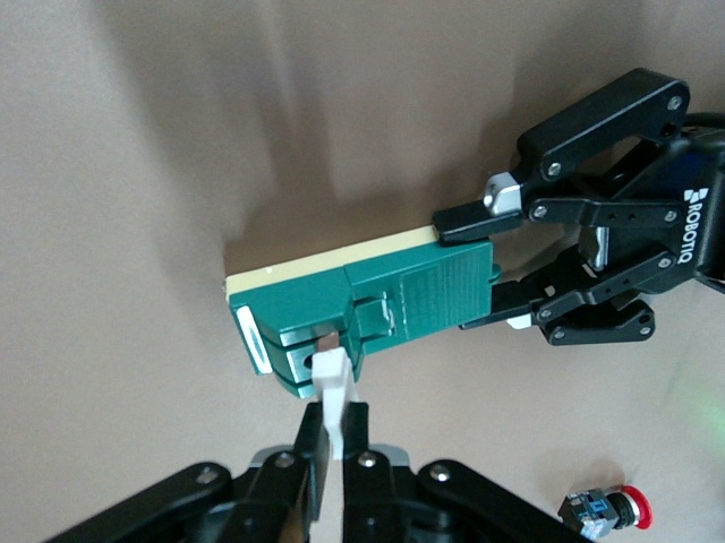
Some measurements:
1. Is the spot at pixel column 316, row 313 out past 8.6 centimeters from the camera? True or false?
True.
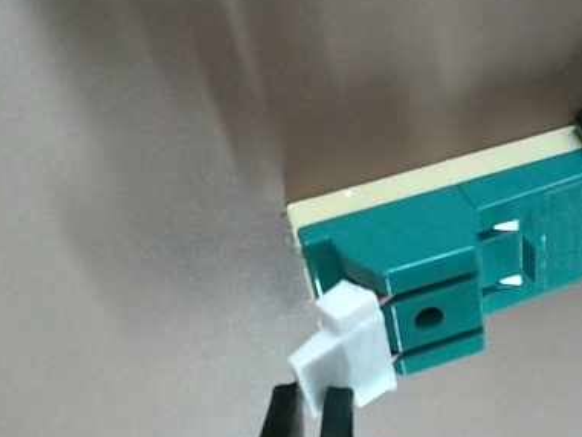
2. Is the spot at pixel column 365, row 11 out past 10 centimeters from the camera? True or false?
True.
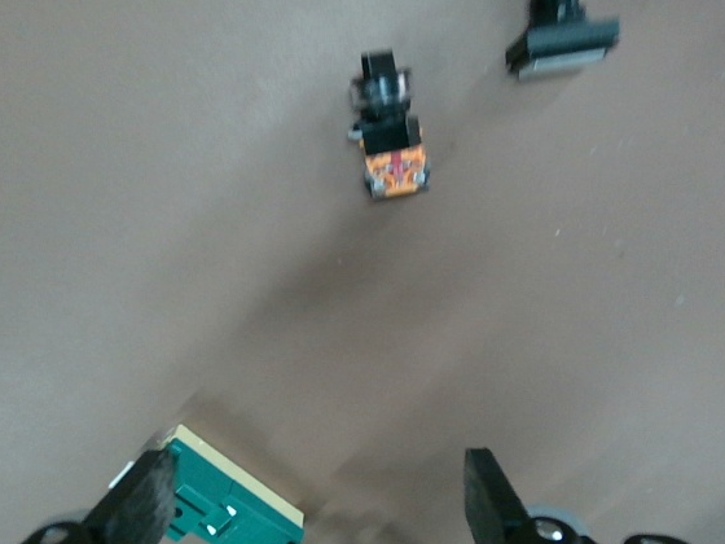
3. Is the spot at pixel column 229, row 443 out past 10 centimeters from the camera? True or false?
True.
